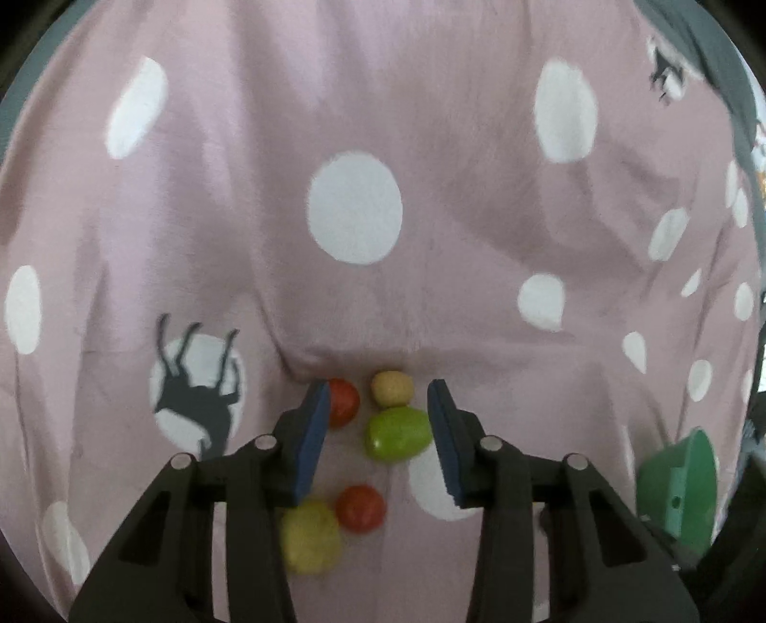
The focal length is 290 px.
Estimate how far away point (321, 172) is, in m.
0.153
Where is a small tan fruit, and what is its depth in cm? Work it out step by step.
Position in the image: (393, 387)
Edge pixels: (370, 392), (413, 385)
Size in pixels = √((413 - 370)² + (392 - 385)²) = 44 px
Actual size ≈ 2.6 cm
Distance from the camera = focal length · actual size / size in pixels = 290 · 2.6 / 44 = 17.1 cm
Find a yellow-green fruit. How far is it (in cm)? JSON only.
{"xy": [310, 537], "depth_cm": 10.5}
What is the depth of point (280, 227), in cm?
14.0
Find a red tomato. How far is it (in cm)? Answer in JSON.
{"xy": [343, 401], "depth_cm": 15.6}
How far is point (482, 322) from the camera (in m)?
0.205
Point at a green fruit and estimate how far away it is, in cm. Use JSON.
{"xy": [399, 434], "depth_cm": 14.8}
